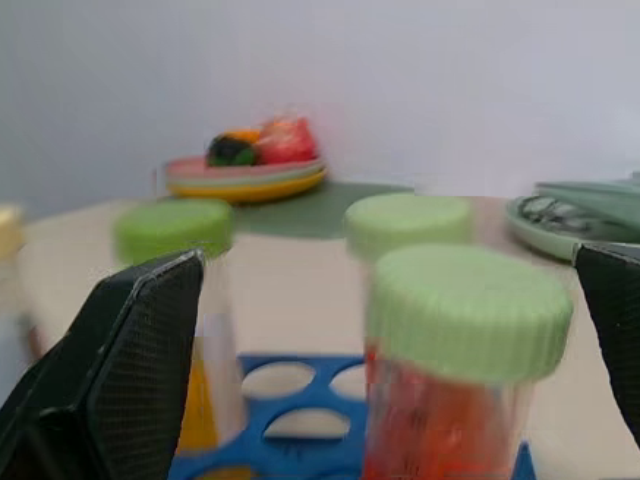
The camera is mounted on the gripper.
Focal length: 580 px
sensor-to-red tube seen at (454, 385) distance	9.1 cm.
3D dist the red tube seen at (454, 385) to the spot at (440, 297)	1.4 cm.
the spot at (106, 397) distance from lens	6.3 cm.
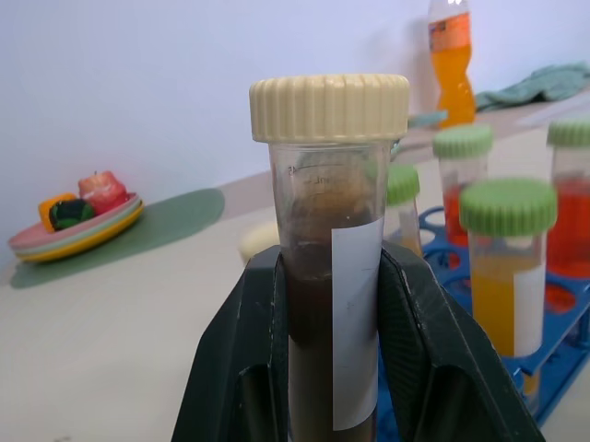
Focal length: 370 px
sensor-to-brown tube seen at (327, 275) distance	7.7 cm.
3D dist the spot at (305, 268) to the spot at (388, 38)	65.9 cm.
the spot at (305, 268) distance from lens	7.9 cm.
